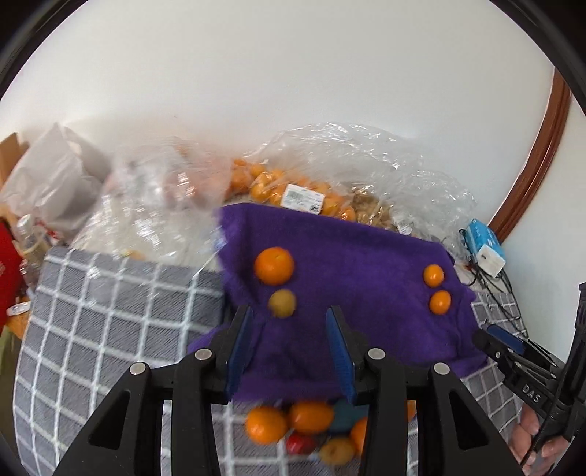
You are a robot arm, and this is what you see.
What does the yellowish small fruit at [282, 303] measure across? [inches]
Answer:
The width of the yellowish small fruit at [282, 303] is 1.1 inches.
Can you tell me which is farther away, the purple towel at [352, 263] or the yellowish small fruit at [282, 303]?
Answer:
Of the purple towel at [352, 263] and the yellowish small fruit at [282, 303], the more remote from the camera is the purple towel.
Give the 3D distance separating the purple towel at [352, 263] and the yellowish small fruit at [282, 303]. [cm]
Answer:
The distance from the purple towel at [352, 263] to the yellowish small fruit at [282, 303] is 12.5 centimetres.
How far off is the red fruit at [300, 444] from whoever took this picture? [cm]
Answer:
The red fruit at [300, 444] sits 12.5 centimetres from the camera.
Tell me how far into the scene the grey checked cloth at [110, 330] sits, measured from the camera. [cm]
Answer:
The camera is separated from the grey checked cloth at [110, 330] by 15.4 centimetres.
